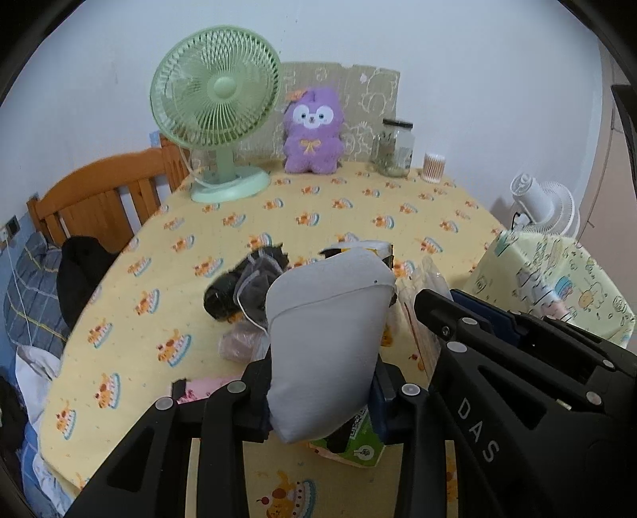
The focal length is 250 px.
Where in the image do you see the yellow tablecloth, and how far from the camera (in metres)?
[223,223], 0.355 metres

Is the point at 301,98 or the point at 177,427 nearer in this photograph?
the point at 177,427

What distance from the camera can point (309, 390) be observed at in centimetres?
7.4

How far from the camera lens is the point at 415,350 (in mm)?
200

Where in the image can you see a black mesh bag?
[247,287]

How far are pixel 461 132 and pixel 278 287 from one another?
0.746 metres

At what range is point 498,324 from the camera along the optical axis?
98 millimetres

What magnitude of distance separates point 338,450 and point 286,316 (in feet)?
0.316

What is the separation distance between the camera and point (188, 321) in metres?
0.216

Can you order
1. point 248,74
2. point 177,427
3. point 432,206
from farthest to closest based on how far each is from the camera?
point 432,206 → point 248,74 → point 177,427

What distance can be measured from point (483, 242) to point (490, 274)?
0.198m

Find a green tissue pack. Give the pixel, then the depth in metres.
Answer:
(358, 446), 0.123 metres

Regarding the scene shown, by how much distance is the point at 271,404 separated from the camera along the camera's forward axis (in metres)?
0.072

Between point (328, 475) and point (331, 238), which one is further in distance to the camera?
point (331, 238)

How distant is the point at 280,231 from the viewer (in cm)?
33.8

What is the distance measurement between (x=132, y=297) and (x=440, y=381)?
316mm

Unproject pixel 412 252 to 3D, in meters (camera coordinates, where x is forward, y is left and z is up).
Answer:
(0.309, -0.121, 0.034)

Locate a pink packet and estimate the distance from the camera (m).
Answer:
(199, 389), 0.159 m

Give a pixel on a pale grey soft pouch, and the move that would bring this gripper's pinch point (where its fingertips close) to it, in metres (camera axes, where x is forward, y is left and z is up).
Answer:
[331, 319], offset (-0.040, -0.004, 0.020)

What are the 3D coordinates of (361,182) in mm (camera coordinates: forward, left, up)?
(494, -86, 207)

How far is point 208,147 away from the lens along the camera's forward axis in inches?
12.91

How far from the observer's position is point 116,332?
195 mm
